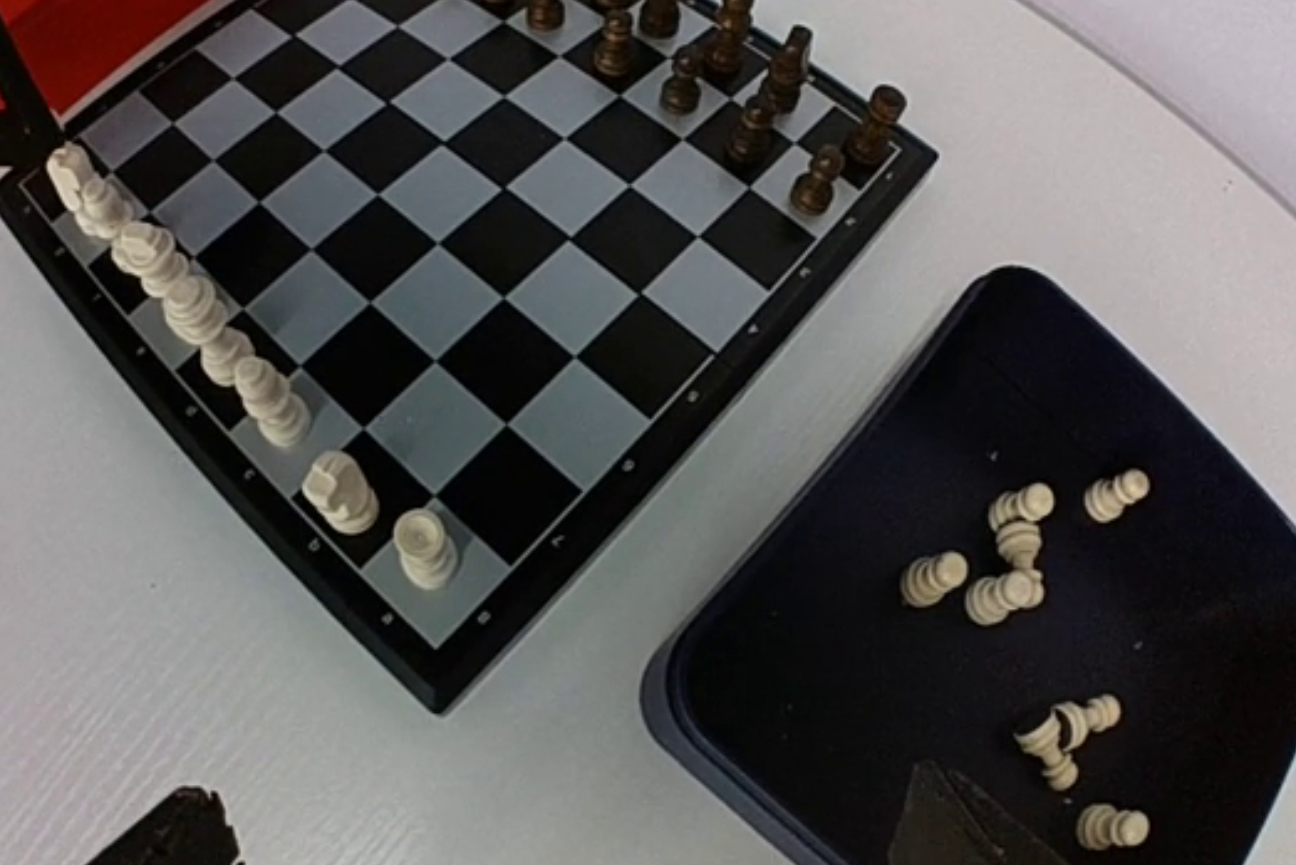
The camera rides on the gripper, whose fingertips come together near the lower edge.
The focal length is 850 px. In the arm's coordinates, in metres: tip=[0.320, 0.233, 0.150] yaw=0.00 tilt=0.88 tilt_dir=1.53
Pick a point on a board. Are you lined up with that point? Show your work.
Board: pixel (477, 259)
Spot straight below the gripper: (542, 794)
Offset right in the picture ≈ -0.020 m
Offset up in the picture ≈ 0.172 m
Picture right, in the arm's axes = (cos(yaw), sin(yaw)) = (cos(0.00), sin(0.00)) = (1.000, 0.000)
Picture up, in the arm's axes = (-sin(yaw), cos(yaw)) = (0.000, 1.000)
Move = offset right × picture right + offset up × picture up = -0.020 × (1.000, 0.000) + 0.172 × (0.000, 1.000) = (-0.020, 0.172) m
New position = tip + move = (0.320, 0.233) + (-0.020, 0.172) = (0.300, 0.405) m
Distance to move = √((-0.020)² + 0.172²) = 0.173 m
Lined up (within 0.02 m)? 0.173 ≥ 0.02, so no
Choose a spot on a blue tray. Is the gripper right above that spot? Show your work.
Blue tray: pixel (1232, 630)
Spot straight below the gripper: (542, 794)
Offset right in the picture ≈ 0.258 m
Offset up in the picture ≈ 0.027 m
Picture right, in the arm's axes = (cos(yaw), sin(yaw)) = (cos(0.00), sin(0.00)) = (1.000, 0.000)
Picture up, in the arm's axes = (-sin(yaw), cos(yaw)) = (0.000, 1.000)
Move = offset right × picture right + offset up × picture up = 0.258 × (1.000, 0.000) + 0.027 × (0.000, 1.000) = (0.258, 0.027) m
New position = tip + move = (0.320, 0.233) + (0.258, 0.027) = (0.578, 0.260) m
Distance to move = √(0.258² + 0.027²) = 0.259 m
Lined up (within 0.02 m)? 0.259 ≥ 0.02, so no
